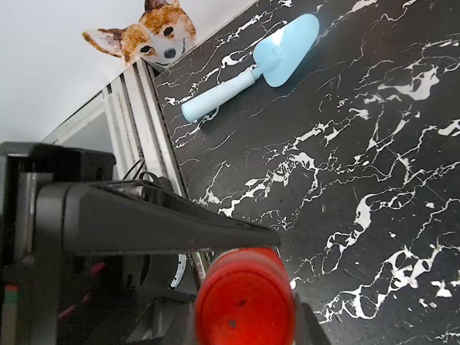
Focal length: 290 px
With respect to the gripper tips, the lateral displacement of the red lid is 2 mm to the left.
In the wrist camera image, pointing straight at the light blue plastic scoop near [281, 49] requires the gripper to move up.
The axial distance from the jaws to the light blue plastic scoop is 315 mm.
Relative to the camera, the red lid sits at a depth of 91 mm.
The left/right displacement of the light blue plastic scoop relative to the tool tip is 38 mm to the right.
Measured in the wrist cam image, the red lid's vertical distance from the end effector's aim line is 10 mm up.
